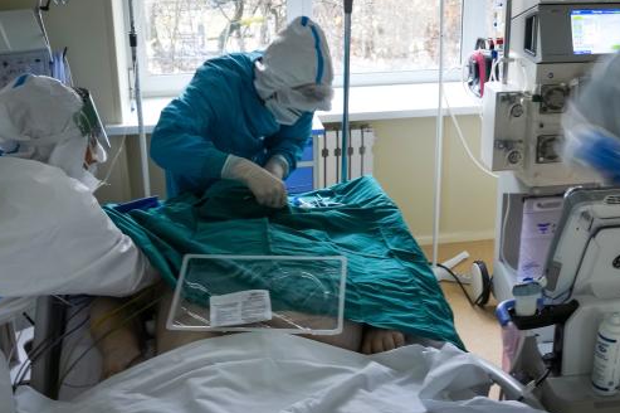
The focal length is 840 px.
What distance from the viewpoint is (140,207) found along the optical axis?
239 cm

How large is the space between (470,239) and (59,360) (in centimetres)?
249

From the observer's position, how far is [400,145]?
12.7 feet

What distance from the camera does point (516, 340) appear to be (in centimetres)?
209

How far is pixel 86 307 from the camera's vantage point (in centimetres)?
208

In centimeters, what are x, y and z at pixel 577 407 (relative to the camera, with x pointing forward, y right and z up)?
(178, 57, -43)

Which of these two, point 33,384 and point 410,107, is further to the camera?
point 410,107

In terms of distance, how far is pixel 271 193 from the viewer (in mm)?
2354

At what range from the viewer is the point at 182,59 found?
3.93 meters

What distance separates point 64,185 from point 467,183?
8.46 ft

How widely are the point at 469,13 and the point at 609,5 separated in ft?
3.75

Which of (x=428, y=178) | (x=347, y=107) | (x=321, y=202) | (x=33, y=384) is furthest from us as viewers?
(x=428, y=178)

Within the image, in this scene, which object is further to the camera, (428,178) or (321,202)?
(428,178)

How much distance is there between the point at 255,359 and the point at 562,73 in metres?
1.69

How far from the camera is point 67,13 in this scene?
134 inches

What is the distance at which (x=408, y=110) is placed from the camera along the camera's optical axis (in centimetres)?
372

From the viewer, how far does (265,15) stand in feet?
12.7

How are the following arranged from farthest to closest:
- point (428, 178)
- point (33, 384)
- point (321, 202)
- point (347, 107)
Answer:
point (428, 178), point (347, 107), point (321, 202), point (33, 384)

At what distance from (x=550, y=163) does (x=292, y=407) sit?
68.8 inches

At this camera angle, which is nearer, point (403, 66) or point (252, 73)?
point (252, 73)

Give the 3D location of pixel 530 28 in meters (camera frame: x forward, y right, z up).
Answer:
(2.93, 0.78, 0.63)

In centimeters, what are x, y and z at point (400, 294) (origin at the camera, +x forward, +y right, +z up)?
(208, 22, -21)

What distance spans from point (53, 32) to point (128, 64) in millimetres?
400
